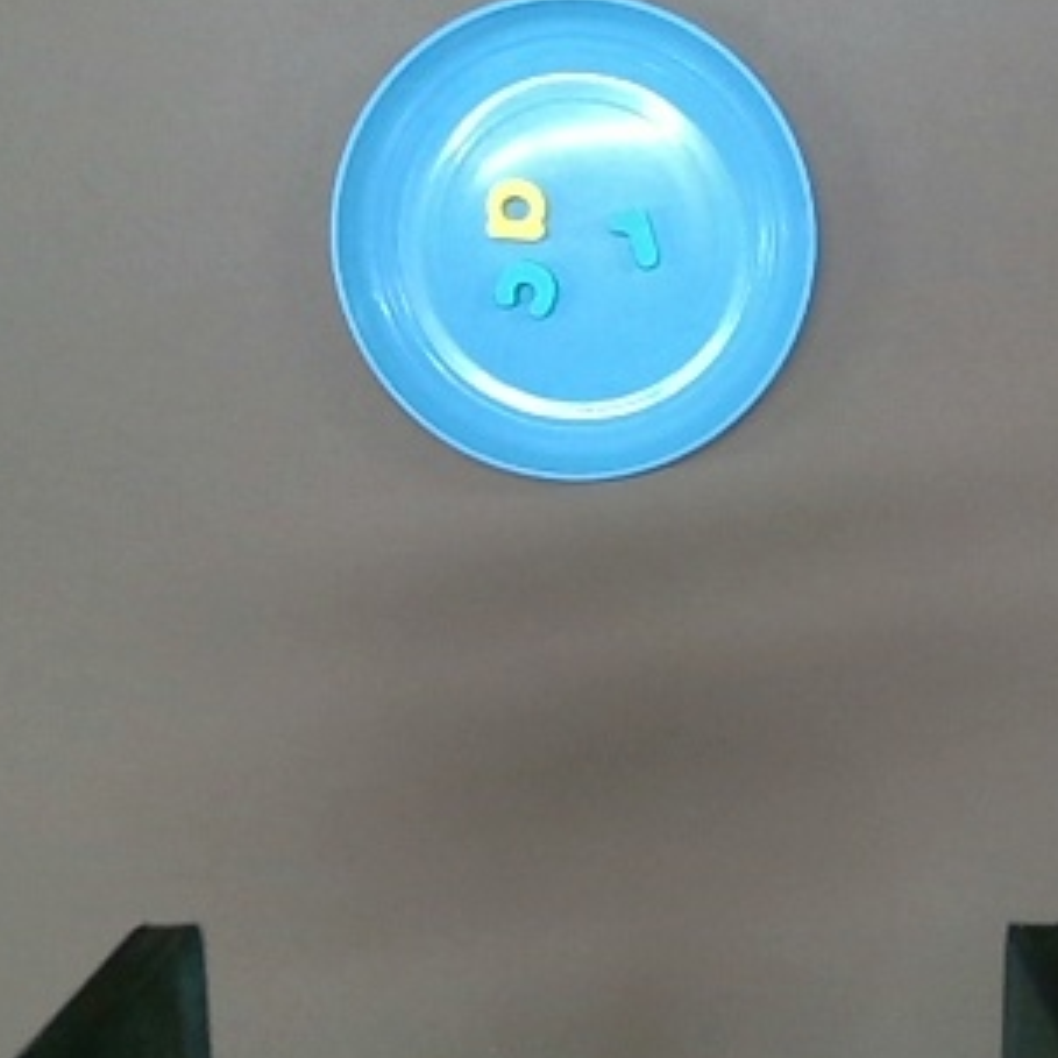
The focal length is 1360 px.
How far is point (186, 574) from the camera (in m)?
0.594
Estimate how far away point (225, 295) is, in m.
0.574
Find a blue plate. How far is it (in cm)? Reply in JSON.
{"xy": [570, 183], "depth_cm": 56.3}
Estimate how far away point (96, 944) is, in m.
0.623
